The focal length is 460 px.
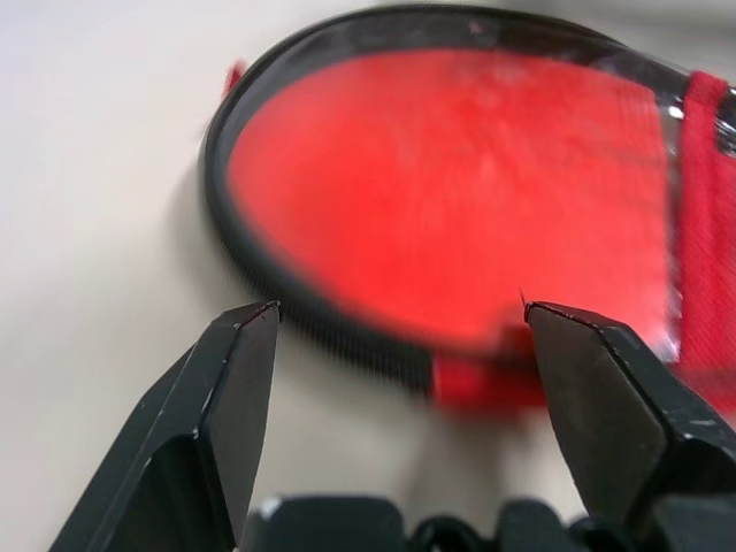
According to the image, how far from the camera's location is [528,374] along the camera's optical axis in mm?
103

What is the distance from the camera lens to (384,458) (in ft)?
0.336

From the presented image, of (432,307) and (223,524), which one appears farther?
(432,307)

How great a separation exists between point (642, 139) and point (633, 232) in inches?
1.94

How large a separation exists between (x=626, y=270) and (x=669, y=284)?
1.2 centimetres

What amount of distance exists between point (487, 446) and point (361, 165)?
9.4 centimetres

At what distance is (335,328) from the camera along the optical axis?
108 mm

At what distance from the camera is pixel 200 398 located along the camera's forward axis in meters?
0.064

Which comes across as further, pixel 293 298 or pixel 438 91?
pixel 438 91

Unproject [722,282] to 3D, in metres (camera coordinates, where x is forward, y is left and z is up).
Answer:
(0.126, -0.100, -0.001)

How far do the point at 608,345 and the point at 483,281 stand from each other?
4.9cm

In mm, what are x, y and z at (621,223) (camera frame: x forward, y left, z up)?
(140, -79, 18)

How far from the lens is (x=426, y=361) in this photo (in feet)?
0.341

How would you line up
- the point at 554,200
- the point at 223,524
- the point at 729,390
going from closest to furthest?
the point at 223,524
the point at 729,390
the point at 554,200

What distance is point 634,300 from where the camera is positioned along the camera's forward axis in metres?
0.122

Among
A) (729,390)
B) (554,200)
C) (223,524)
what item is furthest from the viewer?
(554,200)

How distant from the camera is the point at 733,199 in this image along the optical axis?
14.6 centimetres

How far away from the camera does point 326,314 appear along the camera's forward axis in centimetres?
10.9

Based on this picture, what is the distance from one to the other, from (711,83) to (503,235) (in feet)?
0.394

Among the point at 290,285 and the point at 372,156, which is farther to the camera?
the point at 372,156

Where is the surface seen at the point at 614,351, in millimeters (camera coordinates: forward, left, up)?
(72, -39, -11)

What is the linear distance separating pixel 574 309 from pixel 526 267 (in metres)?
0.036

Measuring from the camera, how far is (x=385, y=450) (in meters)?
0.103
